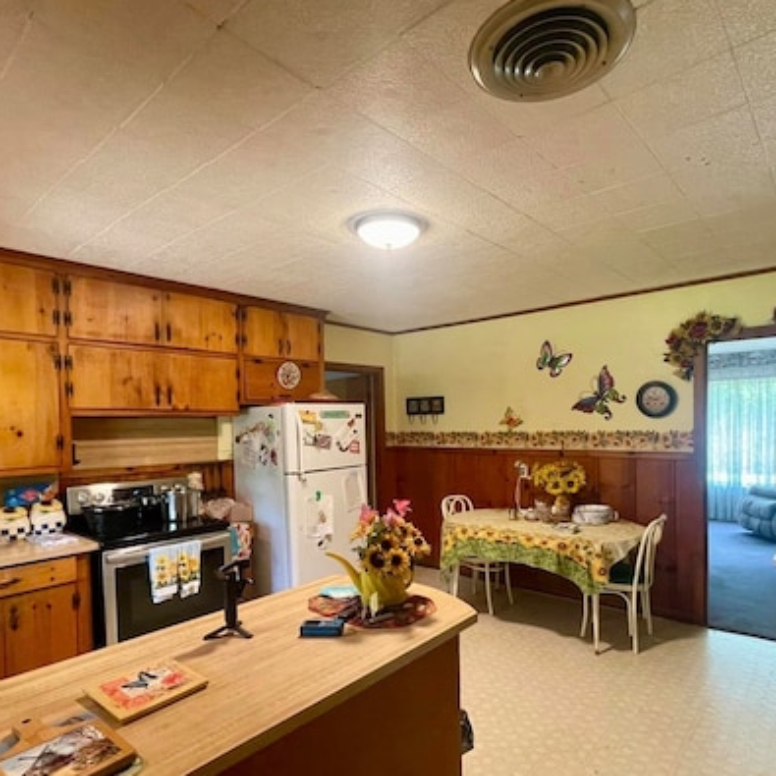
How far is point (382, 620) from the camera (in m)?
1.554
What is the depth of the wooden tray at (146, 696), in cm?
112.7
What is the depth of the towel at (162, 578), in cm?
299.8
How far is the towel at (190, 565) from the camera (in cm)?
313.7
